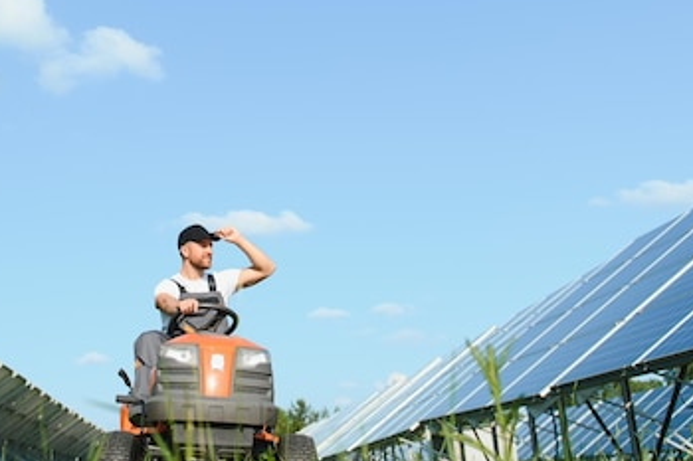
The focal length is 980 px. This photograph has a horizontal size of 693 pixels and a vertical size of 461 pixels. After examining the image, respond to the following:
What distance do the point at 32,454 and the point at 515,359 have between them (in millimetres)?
28403

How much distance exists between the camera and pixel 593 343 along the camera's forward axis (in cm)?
1159

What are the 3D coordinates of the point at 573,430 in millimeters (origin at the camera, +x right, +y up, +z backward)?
(4557, -4020, -19905)

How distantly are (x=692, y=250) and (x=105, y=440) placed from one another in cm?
980

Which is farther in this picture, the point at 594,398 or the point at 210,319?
the point at 594,398

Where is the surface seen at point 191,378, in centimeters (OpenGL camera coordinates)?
(-93, -88, -587)

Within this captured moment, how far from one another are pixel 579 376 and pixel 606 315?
3.13 m

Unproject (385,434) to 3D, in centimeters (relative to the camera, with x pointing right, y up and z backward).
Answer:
(69, -365, -1769)

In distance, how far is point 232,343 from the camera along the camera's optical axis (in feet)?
20.0

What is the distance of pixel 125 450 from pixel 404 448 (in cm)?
1543

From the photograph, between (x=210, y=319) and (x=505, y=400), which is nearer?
(x=210, y=319)

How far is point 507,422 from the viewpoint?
2.63 meters

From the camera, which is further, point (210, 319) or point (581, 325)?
point (581, 325)

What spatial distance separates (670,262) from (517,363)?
2.82 meters

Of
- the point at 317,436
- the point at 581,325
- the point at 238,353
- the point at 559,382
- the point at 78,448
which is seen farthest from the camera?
the point at 78,448

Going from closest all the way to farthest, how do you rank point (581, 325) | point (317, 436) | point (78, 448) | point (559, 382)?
point (559, 382) → point (581, 325) → point (317, 436) → point (78, 448)

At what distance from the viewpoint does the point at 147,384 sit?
604 centimetres

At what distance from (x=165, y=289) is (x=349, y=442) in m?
15.9

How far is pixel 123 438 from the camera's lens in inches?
233

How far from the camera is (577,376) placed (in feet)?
33.5

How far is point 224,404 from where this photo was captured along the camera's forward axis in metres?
5.79

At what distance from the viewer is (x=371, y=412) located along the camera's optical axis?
958 inches

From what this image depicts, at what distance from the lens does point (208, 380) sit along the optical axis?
19.5ft
